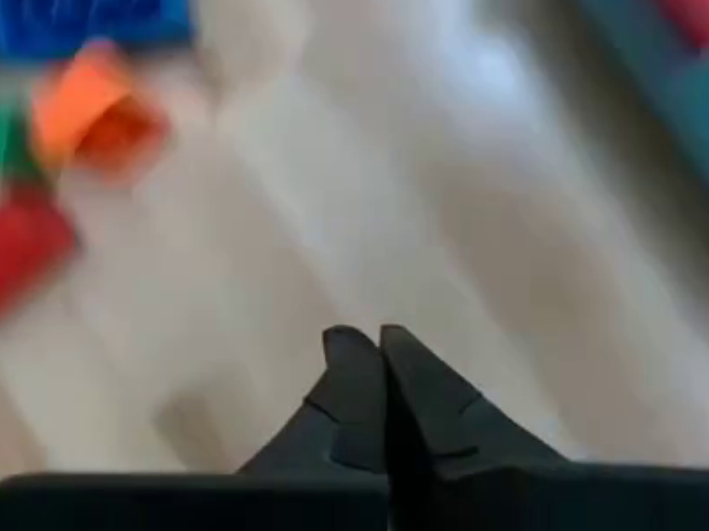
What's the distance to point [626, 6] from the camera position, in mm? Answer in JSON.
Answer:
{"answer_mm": 172}
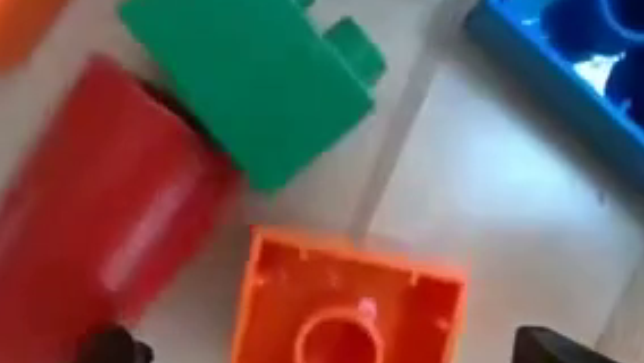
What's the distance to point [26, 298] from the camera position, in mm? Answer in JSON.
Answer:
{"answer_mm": 101}
